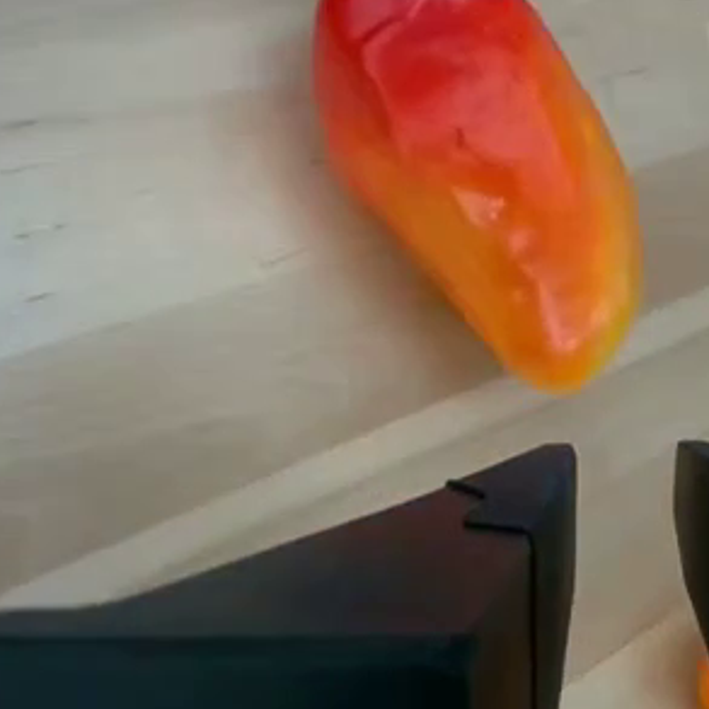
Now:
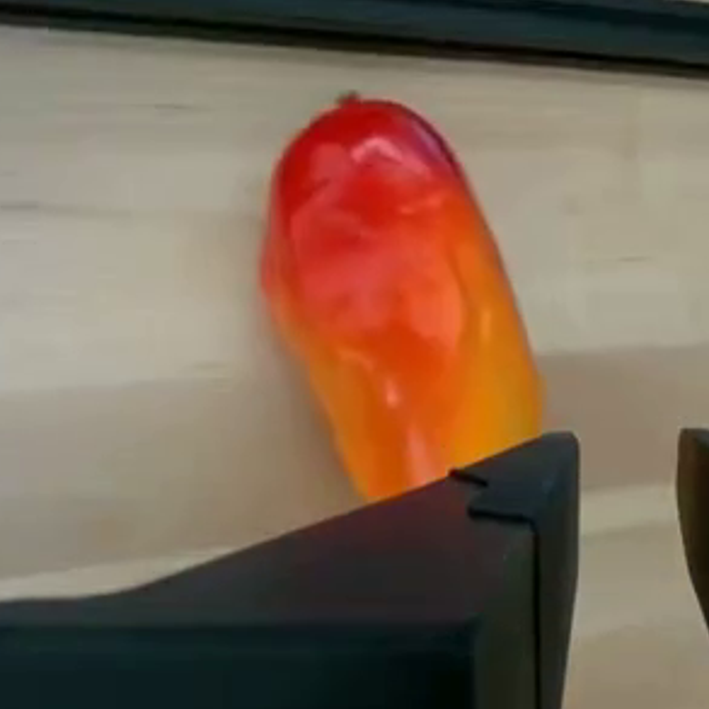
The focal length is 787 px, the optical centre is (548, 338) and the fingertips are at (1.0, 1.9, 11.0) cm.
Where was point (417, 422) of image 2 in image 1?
[543, 259]
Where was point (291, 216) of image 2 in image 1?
[361, 63]
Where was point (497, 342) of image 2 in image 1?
[595, 162]
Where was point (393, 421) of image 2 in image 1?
[519, 262]
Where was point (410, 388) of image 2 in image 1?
[530, 224]
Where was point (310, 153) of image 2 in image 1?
out of view
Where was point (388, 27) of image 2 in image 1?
out of view
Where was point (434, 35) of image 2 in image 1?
out of view
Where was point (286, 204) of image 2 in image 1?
[346, 53]
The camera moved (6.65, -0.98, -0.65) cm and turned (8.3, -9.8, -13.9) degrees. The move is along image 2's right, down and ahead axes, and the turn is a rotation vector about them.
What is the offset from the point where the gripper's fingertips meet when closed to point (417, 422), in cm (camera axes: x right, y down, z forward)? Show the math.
Match in image 1: (543, 259)
Lens distortion: small
With the camera's turn undone = (543, 259) rotated by (-8.3, 9.8, 13.9) degrees = (683, 390)
Disparity in x = 683 − 417 = 266 px
Pixels from centre = 683 − 548 = 135 px
Depth = (focal length × move right − pixels from centre × move ahead) ÷ disparity = (787 × 6.65 − 135 × (-0.65)) ÷ 266 = (5233.55 − (-87.75)) ÷ 266 = 5321.3 ÷ 266 = 20.0 cm
Right of the camera = (x − centre x) × depth ÷ focal length = (417 − 548) × 20.0 ÷ 787 = -3.3 cm
Down from the camera = (y − centre y) × depth ÷ focal length = (422 − 338) × 20.0 ÷ 787 = 2.1 cm
Offset = (right, down, depth) − fingertips = (-3.3, 2.1, 20.0) − (1.0, 1.9, 11.0) = (-4.3, 0.2, 9.0) cm
Between the fingers? no
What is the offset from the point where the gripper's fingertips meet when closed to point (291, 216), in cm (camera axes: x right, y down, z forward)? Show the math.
Match in image 1: (361, 63)
Lens distortion: small
With the camera's turn undone = (361, 63) rotated by (-8.3, 9.8, 13.9) degrees = (556, 170)
Disparity in x = 556 − 291 = 265 px
Pixels from centre = 556 − 548 = 8 px
Depth = (focal length × move right − pixels from centre × move ahead) ÷ disparity = (787 × 6.65 − 8 × (-0.65)) ÷ 265 = (5233.55 − (-5.2)) ÷ 265 = 5238.75 ÷ 265 = 19.8 cm
Right of the camera = (x − centre x) × depth ÷ focal length = (291 − 548) × 19.8 ÷ 787 = -6.5 cm
Down from the camera = (y − centre y) × depth ÷ focal length = (216 − 338) × 19.8 ÷ 787 = -3.1 cm
Offset = (right, down, depth) − fingertips = (-6.5, -3.1, 19.8) − (1.0, 1.9, 11.0) = (-7.5, -5.0, 8.8) cm
Between the fingers? no
